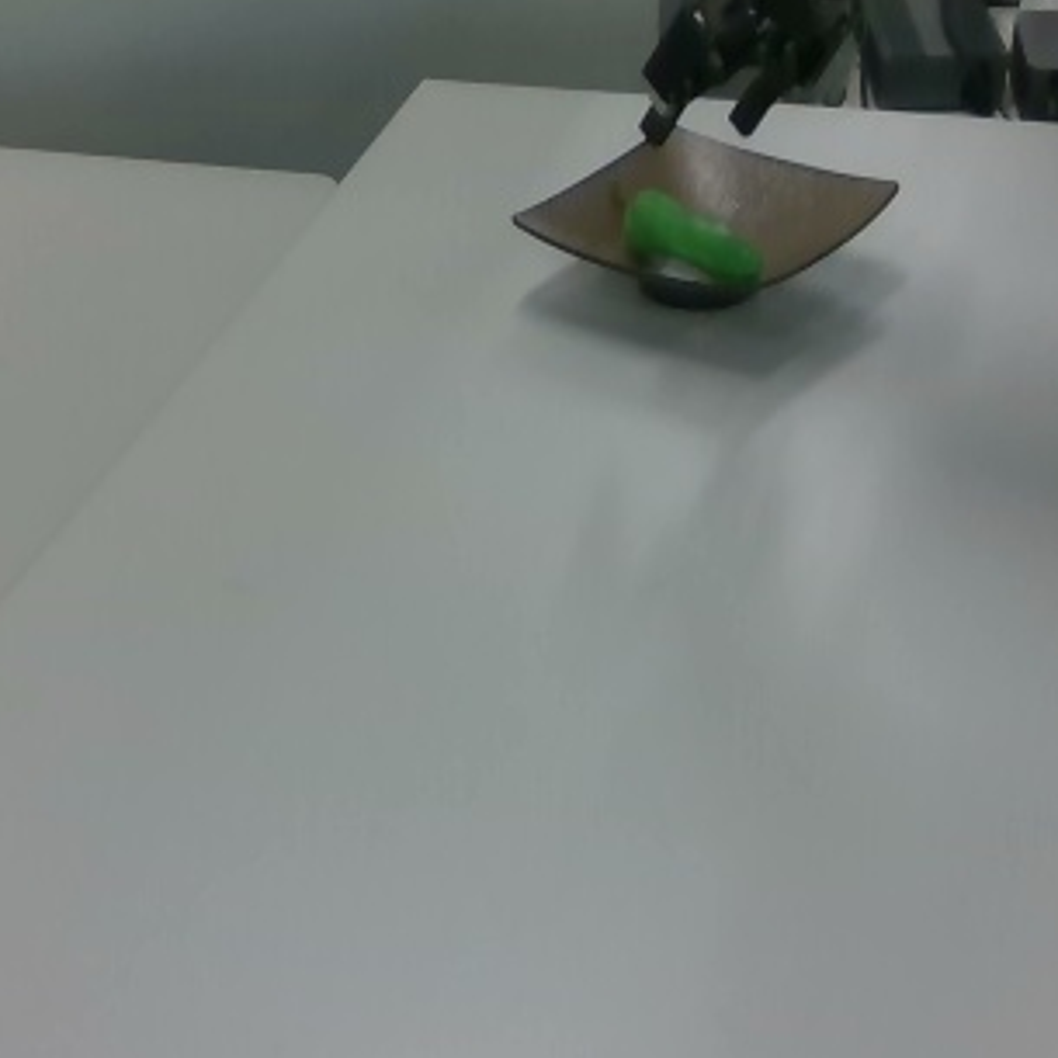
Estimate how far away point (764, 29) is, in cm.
139.3
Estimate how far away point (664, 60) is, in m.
1.40
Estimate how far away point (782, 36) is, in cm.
140.8
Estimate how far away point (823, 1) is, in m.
1.35
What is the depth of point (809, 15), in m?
1.36
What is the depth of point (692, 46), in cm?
137.4
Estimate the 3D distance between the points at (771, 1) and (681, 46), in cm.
6.3
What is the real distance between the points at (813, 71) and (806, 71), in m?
0.005
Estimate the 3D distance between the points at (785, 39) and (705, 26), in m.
0.07
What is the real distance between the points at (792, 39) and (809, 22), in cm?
4.2
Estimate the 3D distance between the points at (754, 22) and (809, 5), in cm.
4.1
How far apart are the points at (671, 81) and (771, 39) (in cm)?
7.7
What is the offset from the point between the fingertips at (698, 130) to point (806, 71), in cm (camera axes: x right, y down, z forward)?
7.1, -3.7, -1.6
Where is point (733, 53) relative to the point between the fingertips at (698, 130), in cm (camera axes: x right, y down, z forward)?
0.8, -3.1, -7.9
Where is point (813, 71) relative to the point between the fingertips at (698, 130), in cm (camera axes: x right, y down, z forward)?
7.6, -3.6, -1.8
